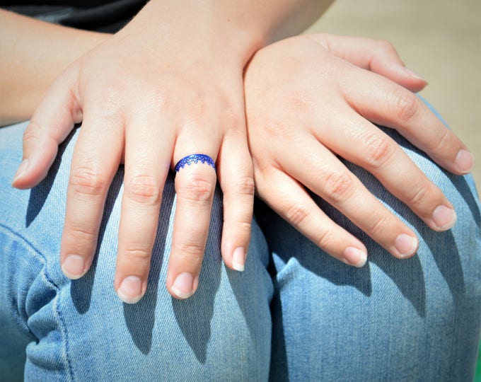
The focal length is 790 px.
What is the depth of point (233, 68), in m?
0.421
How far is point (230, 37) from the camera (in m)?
0.429
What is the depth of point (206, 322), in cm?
37.2
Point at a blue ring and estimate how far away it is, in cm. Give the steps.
Location: (194, 160)
Edge pixels: (175, 165), (212, 159)
Size in pixels = sqrt((212 - 175)^2 + (165 - 159)^2) = 37 px
True size ≈ 1.8 cm
Distance = focal length * true size / size in pixels = 790 * 1.8 / 37 = 38.4 cm
